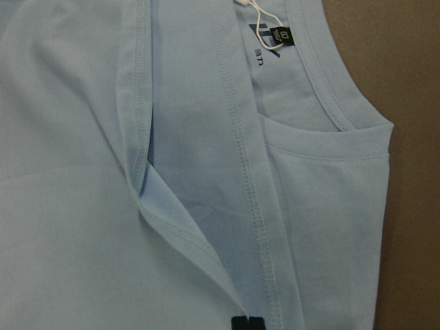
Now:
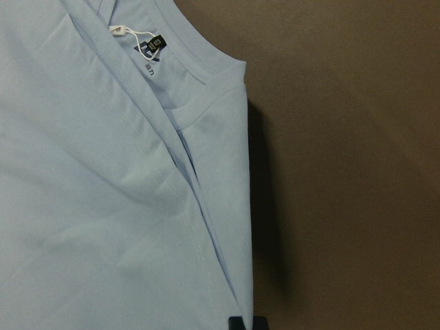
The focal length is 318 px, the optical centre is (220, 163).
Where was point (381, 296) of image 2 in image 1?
out of view
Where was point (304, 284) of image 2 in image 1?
out of view
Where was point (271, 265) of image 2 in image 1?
out of view
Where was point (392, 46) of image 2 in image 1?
out of view
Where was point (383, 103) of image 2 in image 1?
out of view
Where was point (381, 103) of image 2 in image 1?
out of view
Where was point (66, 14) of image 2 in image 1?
out of view
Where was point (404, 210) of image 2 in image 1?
out of view
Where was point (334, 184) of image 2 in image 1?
out of view
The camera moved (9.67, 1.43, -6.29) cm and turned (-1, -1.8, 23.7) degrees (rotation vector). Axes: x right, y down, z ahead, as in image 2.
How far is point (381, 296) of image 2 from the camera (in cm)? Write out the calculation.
In image 1: out of view, so can't triangulate
Depth by eye ≈ 20.5 cm
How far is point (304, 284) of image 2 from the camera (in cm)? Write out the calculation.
In image 1: out of view, so can't triangulate
Depth by eye ≈ 22.0 cm
